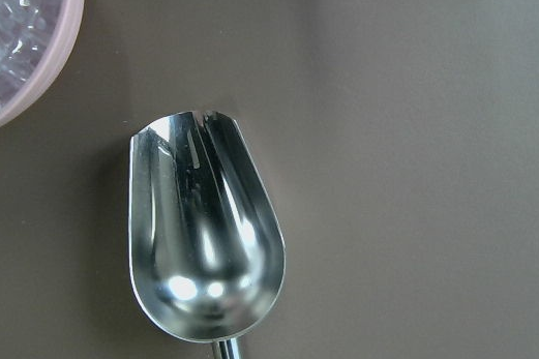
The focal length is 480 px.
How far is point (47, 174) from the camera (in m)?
0.333
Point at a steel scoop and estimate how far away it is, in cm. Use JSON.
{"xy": [205, 239], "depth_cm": 31.6}
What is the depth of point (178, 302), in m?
0.311
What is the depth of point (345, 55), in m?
0.336
